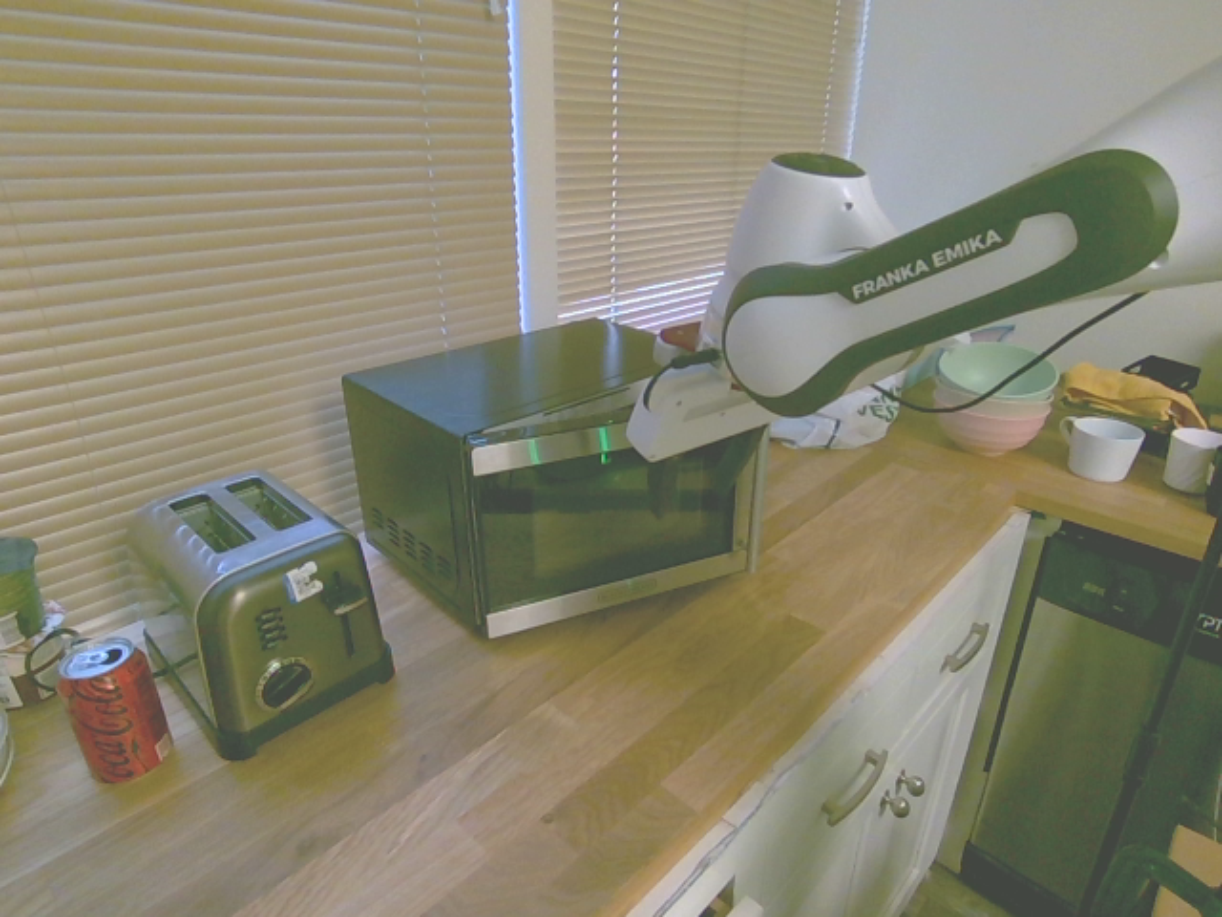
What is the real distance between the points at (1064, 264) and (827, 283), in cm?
12.2
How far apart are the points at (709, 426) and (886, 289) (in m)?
0.262
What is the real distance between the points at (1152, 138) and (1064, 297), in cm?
7.6
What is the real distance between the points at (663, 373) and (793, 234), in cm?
14.4
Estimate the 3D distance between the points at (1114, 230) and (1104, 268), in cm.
1.8
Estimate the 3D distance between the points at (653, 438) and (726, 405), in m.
0.080
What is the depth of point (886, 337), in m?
0.428
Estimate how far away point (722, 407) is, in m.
0.662
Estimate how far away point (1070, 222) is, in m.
0.359
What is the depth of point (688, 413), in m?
0.637
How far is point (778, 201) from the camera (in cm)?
53.8
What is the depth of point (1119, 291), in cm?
37.8
